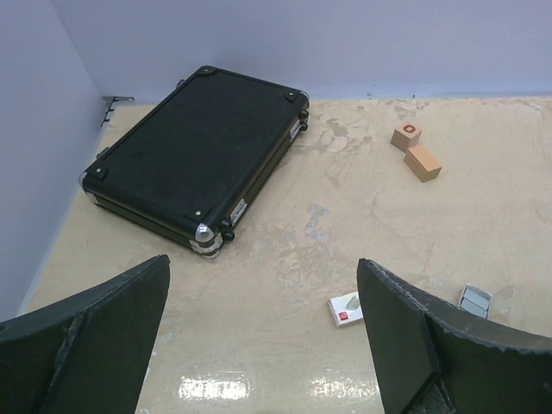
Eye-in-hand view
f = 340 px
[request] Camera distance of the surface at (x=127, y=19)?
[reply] Depth: 534 millimetres.
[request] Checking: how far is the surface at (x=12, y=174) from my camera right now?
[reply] Its depth is about 420 millimetres.
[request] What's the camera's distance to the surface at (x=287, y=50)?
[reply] Roughly 574 millimetres.
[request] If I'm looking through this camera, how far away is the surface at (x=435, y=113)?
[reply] Around 581 millimetres.
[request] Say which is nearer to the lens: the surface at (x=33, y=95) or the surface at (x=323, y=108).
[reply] the surface at (x=33, y=95)
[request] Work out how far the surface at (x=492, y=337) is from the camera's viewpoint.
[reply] I'd estimate 67 millimetres.
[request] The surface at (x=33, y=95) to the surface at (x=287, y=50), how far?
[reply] Approximately 390 millimetres.
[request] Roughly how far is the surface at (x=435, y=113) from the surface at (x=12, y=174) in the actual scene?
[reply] I'd say 642 millimetres.
